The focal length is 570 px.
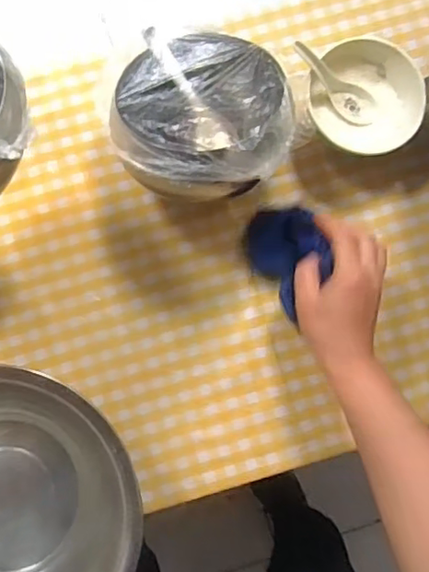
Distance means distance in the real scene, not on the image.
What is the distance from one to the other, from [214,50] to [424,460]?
15.92 inches

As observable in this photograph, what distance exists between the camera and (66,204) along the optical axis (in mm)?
614

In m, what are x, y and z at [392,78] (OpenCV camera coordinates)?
(0.188, -0.224, 0.640)

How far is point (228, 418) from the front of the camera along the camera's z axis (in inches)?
24.82

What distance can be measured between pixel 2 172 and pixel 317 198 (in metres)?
0.359

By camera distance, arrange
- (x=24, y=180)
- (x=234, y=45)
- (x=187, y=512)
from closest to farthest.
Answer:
(x=234, y=45) → (x=24, y=180) → (x=187, y=512)

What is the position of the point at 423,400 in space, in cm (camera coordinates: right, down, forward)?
(22.1, 12.2, 66.5)

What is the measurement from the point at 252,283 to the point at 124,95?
244 millimetres

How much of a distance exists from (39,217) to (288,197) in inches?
10.94

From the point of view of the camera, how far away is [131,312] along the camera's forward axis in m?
0.616

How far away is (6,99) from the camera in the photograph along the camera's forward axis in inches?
14.88

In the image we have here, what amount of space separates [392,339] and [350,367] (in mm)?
146

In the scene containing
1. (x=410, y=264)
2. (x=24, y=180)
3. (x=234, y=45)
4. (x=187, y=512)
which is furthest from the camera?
(x=187, y=512)

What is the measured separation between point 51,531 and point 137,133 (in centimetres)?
40.6

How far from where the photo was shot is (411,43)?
0.677m

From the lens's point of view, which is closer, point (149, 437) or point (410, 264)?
point (149, 437)

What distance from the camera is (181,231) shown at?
0.637m

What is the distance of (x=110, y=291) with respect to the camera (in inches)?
24.38

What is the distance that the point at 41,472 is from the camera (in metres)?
0.598

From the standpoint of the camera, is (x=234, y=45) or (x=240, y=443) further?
(x=240, y=443)

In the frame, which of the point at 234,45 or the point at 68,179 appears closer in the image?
the point at 234,45

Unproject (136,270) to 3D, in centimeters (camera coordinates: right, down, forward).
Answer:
(-8.7, -1.8, 62.4)

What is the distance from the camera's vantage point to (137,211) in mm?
630
